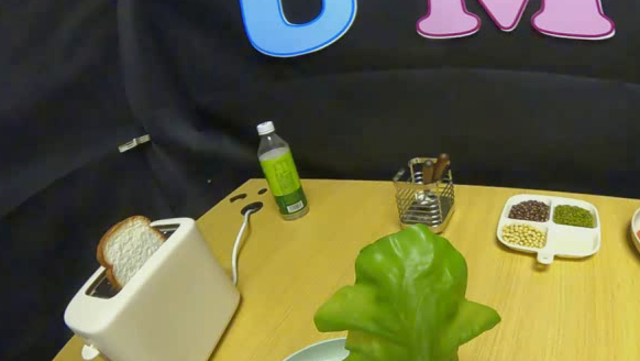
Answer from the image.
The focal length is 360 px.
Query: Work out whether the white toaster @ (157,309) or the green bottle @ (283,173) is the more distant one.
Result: The green bottle.
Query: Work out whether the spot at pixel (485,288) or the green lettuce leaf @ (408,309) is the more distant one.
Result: The spot at pixel (485,288).
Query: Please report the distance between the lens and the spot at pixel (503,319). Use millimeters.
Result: Approx. 348 mm.
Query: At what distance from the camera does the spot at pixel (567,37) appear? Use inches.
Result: Approx. 18.9 in.
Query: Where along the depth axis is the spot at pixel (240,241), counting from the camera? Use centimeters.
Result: Approx. 70.1 cm.
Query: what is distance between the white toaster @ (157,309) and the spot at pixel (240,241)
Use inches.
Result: Approx. 13.3 in.
